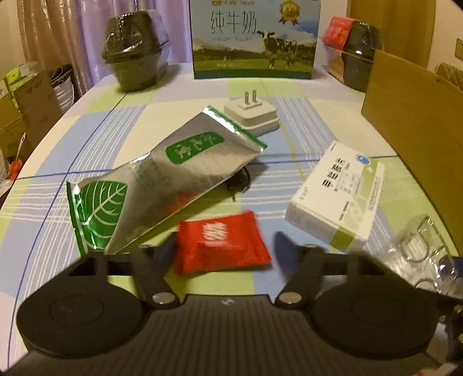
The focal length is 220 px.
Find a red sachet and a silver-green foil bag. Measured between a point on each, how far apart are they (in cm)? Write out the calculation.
Red sachet: at (229, 242), depth ~ 13.9 cm
Silver-green foil bag: at (116, 206), depth ~ 15.1 cm
Difference across the image ~ 8.9 cm
Depth difference = 15.1 - 13.9 = 1.2 cm
Distance = sqrt(difference across the image**2 + depth difference**2) = sqrt(8.9**2 + 1.2**2) = 9.0 cm
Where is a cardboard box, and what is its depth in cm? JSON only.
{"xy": [335, 205], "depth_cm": 15.7}
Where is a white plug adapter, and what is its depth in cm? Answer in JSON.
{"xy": [257, 116], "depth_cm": 25.1}
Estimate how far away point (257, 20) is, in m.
0.334
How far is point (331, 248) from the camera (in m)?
0.155
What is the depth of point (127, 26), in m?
0.287
